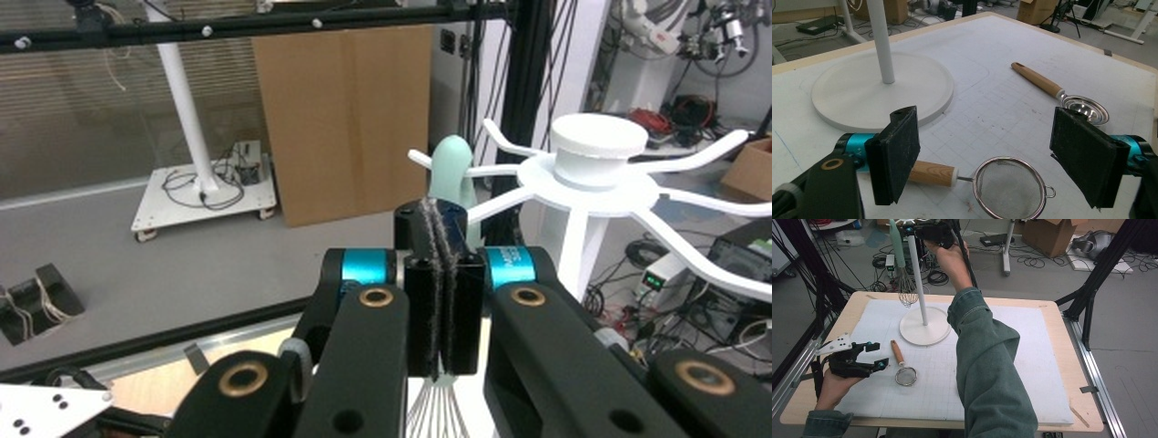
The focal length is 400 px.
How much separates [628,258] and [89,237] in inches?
97.37

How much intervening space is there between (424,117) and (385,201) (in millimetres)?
459

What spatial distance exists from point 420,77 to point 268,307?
1.137 metres

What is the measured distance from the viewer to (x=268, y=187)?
2.084 m

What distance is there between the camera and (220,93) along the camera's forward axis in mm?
2163

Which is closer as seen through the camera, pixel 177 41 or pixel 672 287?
pixel 177 41

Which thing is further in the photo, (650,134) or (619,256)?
(650,134)

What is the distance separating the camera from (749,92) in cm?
235.3

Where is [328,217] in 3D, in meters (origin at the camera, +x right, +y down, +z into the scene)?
(-0.284, 0.002, 1.954)

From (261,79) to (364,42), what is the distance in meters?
0.432

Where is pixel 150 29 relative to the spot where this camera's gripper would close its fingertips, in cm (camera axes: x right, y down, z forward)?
(-50.2, -39.8, 70.8)

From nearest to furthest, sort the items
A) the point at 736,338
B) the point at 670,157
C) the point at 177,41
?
the point at 177,41
the point at 736,338
the point at 670,157

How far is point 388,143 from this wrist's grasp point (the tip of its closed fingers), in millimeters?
1764

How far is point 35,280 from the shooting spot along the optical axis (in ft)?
4.551

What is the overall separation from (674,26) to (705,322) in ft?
5.374

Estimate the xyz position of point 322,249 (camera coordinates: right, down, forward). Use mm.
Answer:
(-283, 141, 1779)

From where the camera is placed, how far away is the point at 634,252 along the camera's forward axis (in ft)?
5.597

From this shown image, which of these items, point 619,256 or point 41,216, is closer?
point 619,256

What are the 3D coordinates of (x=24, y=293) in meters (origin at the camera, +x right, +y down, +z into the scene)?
(-1.244, 0.258, 1.351)

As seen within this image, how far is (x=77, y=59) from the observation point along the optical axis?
1956 mm

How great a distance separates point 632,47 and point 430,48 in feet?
4.457

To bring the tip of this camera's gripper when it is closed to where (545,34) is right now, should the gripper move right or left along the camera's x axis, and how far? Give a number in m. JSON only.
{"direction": "right", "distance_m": 0.424}

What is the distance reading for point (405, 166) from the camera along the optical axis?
1.941m

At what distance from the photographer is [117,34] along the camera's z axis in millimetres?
807

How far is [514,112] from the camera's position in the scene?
4.000 ft

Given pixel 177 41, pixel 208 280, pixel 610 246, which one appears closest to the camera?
pixel 177 41

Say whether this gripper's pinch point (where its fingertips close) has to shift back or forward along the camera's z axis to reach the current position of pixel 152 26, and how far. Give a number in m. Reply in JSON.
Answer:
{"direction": "forward", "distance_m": 0.707}
